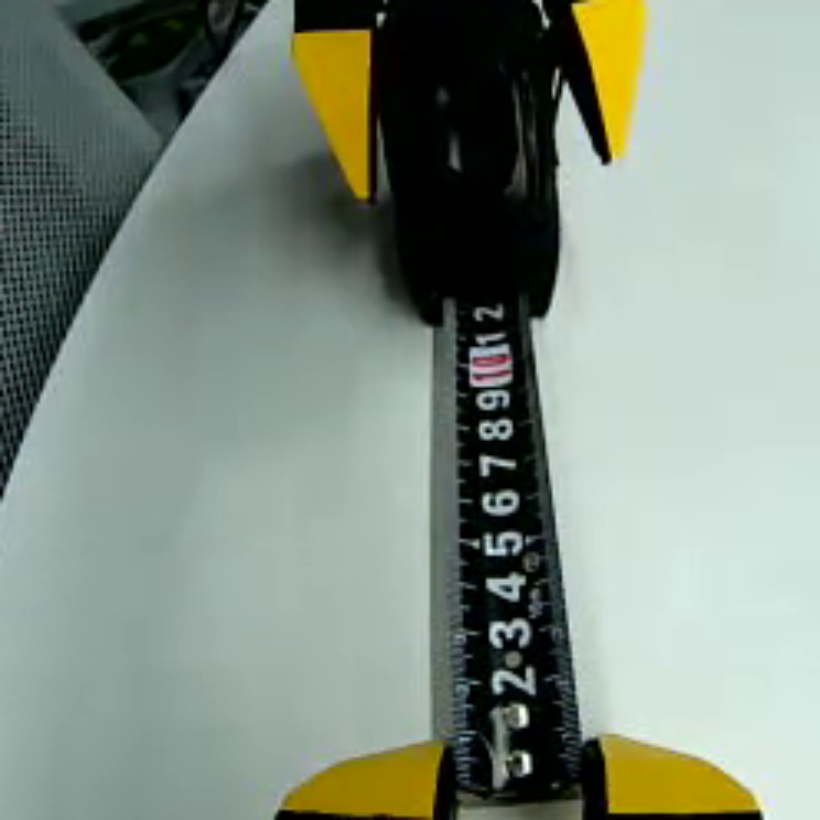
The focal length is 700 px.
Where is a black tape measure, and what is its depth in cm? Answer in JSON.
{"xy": [517, 738], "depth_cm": 11.7}
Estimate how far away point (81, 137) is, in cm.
25.4
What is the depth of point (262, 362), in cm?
19.5
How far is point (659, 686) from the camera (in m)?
0.14
